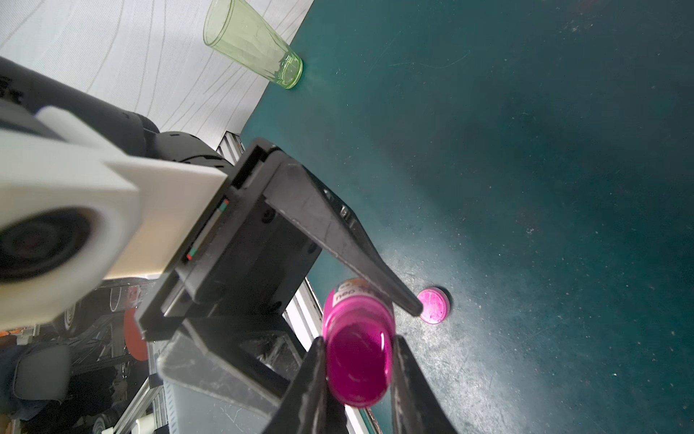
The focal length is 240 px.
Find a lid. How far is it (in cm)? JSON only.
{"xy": [436, 306], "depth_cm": 25.4}
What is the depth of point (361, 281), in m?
0.109
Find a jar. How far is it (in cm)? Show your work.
Position in the image: (359, 361)
Opposite edges: (325, 342), (392, 344)
Size in the image = √((392 - 325)² + (344 - 342)²) = 67 px
Real size ≈ 2.5 cm
Distance = focal length · real size / size in the image = 240 · 2.5 / 67 = 9.0 cm
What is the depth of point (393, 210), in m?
0.305
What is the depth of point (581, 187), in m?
0.207
